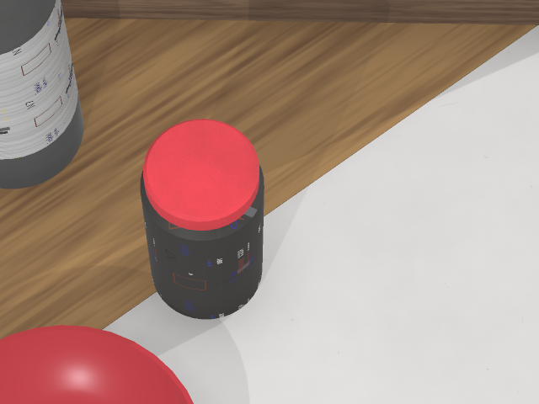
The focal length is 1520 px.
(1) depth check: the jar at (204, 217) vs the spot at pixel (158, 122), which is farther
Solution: The spot at pixel (158, 122), by depth.
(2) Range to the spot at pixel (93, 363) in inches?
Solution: 35.2 inches from the camera.
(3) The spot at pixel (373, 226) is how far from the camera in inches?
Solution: Approximately 37.8 inches.
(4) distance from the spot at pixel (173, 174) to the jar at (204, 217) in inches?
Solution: 1.2 inches
